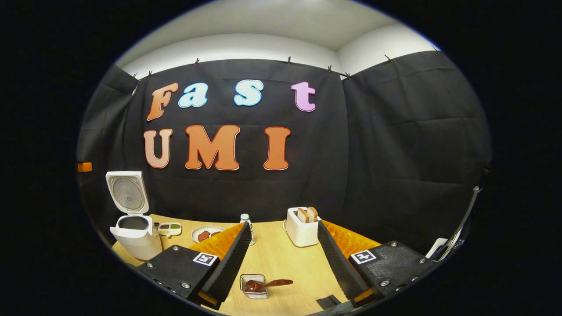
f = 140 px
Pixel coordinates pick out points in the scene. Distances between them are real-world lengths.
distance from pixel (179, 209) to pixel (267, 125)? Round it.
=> 0.93 m
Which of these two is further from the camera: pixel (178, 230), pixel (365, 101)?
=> pixel (365, 101)
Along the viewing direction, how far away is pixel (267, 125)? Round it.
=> 0.86 m
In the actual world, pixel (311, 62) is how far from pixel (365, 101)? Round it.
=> 0.92 m
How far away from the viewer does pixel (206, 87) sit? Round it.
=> 0.74 m
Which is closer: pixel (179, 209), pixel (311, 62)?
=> pixel (179, 209)
